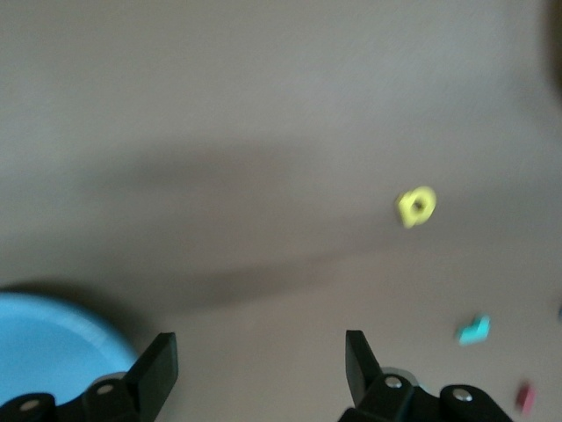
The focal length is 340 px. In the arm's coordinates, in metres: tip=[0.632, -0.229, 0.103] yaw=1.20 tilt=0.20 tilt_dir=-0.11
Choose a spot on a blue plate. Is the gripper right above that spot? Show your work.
Blue plate: at (54, 343)
Spot straight below the gripper: (263, 254)
Gap right in the image ≈ -0.175 m
Gap up in the image ≈ -0.069 m
Image right, in the arm's axes = (cos(yaw), sin(yaw)) = (cos(1.20), sin(1.20)) = (0.362, 0.932)
Image up, in the arm's axes = (-sin(yaw), cos(yaw)) = (-0.932, 0.362)
Move = gap right * image right + gap up * image up = -0.175 * (0.362, 0.932) + (-0.069) * (-0.932, 0.362) = (0.001, -0.188) m
Goal = tip + move = (0.632, -0.229) + (0.001, -0.188) = (0.633, -0.417) m
Distance to move = sqrt(0.001^2 + (-0.188)^2) = 0.188 m
Lined up (within 0.02 m)? 0.188 >= 0.02, so no
